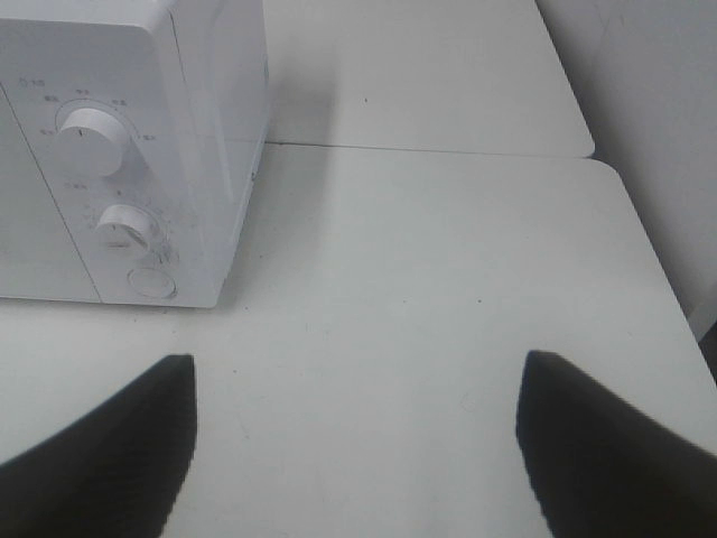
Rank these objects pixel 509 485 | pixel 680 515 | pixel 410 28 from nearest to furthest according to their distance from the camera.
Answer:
1. pixel 680 515
2. pixel 509 485
3. pixel 410 28

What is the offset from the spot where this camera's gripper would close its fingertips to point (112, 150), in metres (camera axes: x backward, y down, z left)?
(-0.201, -0.087, 0.140)

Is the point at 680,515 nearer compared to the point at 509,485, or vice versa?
the point at 680,515

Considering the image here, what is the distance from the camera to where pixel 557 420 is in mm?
102

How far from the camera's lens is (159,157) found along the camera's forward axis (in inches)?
13.53

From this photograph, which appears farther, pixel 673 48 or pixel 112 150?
pixel 673 48

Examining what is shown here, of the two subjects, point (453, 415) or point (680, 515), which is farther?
point (453, 415)

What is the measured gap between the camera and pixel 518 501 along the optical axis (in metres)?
0.377

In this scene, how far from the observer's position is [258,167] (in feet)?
1.932

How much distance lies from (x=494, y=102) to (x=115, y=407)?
2.258ft

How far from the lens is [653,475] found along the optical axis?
74mm

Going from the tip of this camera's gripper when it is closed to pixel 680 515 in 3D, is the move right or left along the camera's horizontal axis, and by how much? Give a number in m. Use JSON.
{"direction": "right", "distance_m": 0.038}

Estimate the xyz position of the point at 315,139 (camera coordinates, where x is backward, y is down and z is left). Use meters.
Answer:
(-0.645, -0.125, 0.049)

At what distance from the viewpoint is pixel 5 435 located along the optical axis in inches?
15.55

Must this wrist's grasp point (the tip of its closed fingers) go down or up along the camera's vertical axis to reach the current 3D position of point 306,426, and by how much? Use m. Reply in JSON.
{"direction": "down", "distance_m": 0.098}

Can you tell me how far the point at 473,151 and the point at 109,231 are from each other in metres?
0.414

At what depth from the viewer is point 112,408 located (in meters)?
0.092

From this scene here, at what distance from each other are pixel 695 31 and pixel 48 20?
0.542 m

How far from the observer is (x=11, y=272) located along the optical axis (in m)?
0.432

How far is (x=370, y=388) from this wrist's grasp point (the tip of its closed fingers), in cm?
31.8

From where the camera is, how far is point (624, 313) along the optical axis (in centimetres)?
49.2

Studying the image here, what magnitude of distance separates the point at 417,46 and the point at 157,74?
569mm

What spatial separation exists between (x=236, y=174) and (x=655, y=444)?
1.455 feet

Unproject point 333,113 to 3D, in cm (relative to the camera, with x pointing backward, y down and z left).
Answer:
(-68.1, -16.3, 3.0)

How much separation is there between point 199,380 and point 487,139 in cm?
42.4

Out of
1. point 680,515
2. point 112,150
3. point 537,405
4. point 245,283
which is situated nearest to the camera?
point 680,515

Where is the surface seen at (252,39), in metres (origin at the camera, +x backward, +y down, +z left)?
(-0.526, -0.194, 0.099)
